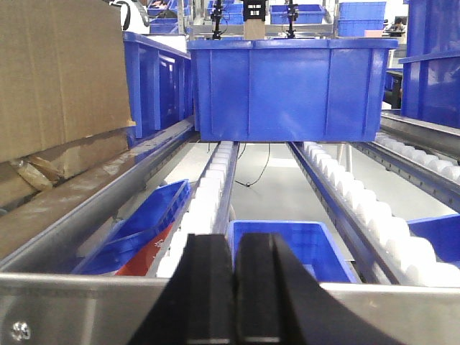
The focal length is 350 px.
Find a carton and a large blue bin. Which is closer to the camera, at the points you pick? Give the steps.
Carton: at (54, 93), depth ≈ 34.4 cm
Large blue bin: at (290, 86), depth ≈ 61.9 cm
Comparison: 34.4 < 61.9
Closer: carton
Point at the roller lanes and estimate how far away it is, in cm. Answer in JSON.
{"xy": [359, 201], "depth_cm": 35.0}
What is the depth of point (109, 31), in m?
0.450
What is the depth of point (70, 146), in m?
0.376
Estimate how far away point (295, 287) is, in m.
0.083
